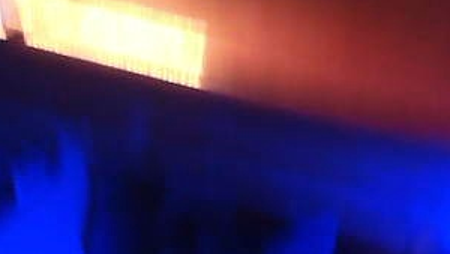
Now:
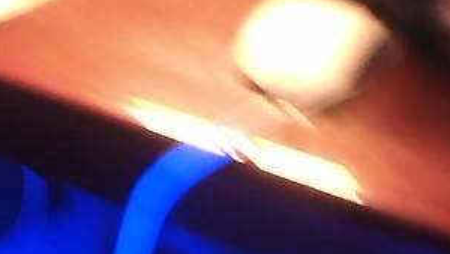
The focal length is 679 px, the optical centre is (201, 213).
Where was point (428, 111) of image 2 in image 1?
out of view
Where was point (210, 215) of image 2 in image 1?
out of view
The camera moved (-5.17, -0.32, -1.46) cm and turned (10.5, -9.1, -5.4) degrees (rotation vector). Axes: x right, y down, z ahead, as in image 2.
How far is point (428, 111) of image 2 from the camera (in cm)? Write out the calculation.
Match in image 1: out of view, so can't triangulate
Estimated depth ≈ 36.2 cm
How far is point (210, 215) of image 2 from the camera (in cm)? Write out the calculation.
Match in image 1: out of view, so can't triangulate
Estimated depth ≈ 36.0 cm
